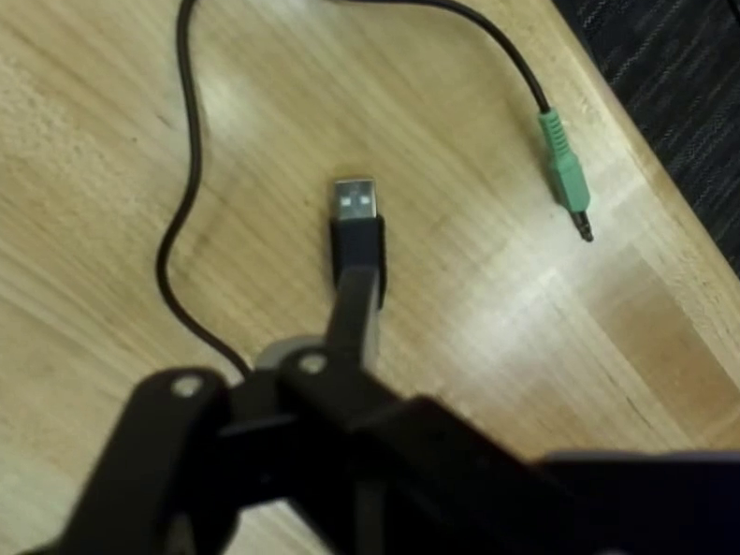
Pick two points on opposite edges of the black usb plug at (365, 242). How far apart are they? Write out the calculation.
True size ≈ 1.6 cm
Endpoints: (332, 245), (385, 241)
Size in the image = √((385 − 332)² + (245 − 241)²) = 53 px
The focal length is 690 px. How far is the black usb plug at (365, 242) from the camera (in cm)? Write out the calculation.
Distance from the camera = focal length × true size / size in the image = 690 × 1.6 / 53 = 20.8 cm
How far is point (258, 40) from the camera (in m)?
0.20
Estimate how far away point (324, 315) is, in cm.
22.0
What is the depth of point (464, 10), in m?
0.20
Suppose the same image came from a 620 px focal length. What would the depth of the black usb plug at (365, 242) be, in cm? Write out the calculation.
Distance from the camera = focal length × true size / size in the image = 620 × 1.6 / 53 = 18.7 cm
